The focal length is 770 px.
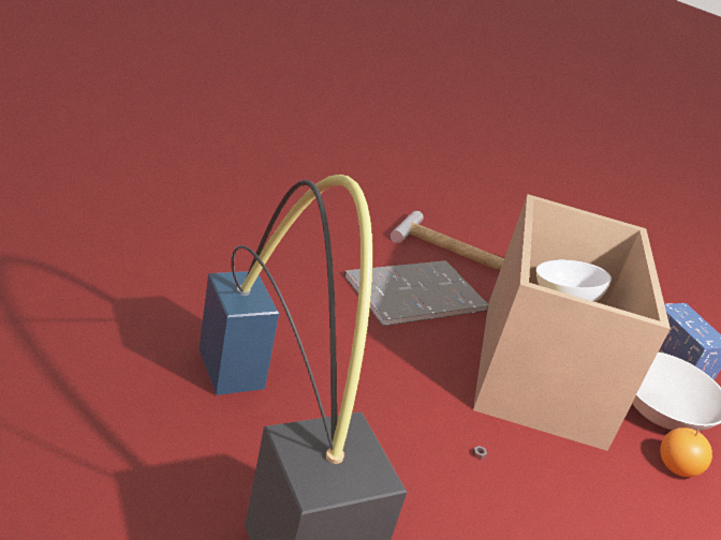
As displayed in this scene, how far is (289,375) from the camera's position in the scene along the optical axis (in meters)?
1.085

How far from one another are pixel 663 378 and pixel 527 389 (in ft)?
1.027

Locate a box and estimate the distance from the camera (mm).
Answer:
(694,340), 1253 mm

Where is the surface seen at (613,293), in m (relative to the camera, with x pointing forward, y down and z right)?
(1.271, 0.039, 0.423)

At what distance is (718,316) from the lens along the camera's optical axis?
4.896ft

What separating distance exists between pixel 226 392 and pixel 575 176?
1.270m

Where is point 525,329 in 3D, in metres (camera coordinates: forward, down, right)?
(1.018, 0.079, 0.220)

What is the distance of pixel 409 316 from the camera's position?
124.9 cm

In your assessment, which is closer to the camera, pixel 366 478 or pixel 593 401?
pixel 366 478

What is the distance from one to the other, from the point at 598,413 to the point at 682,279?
26.51 inches

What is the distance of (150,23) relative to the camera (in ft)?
7.522

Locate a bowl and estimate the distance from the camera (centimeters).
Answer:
(574, 278), 124.2 centimeters

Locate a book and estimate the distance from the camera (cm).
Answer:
[417, 293], 131.5 cm

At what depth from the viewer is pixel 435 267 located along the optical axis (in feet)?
4.598

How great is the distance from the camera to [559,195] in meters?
1.845

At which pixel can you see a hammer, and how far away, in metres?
[442, 241], 1.479 metres

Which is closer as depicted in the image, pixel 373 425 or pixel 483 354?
pixel 373 425

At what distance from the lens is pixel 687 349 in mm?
1268

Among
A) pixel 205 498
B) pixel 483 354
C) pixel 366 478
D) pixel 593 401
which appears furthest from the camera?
pixel 483 354

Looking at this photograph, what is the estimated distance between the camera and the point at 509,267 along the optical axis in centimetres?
118.9

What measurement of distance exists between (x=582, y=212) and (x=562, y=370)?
310 mm
